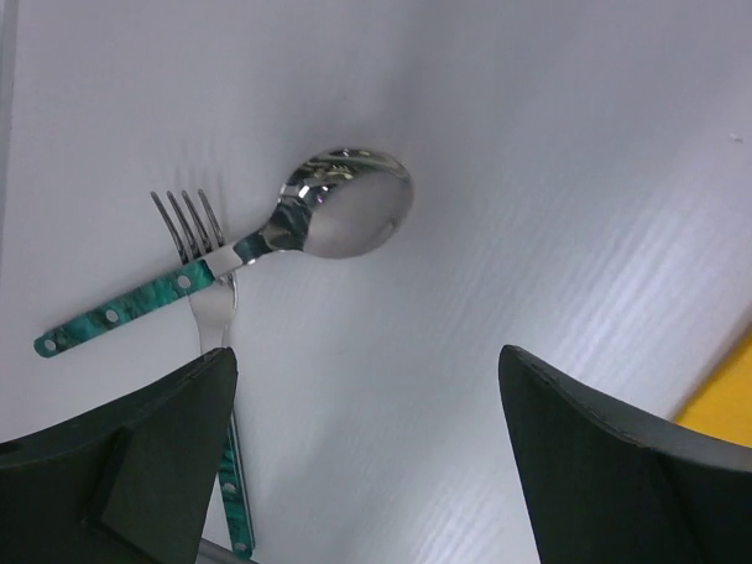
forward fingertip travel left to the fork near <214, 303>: 63 millimetres.
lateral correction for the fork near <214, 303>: Left.
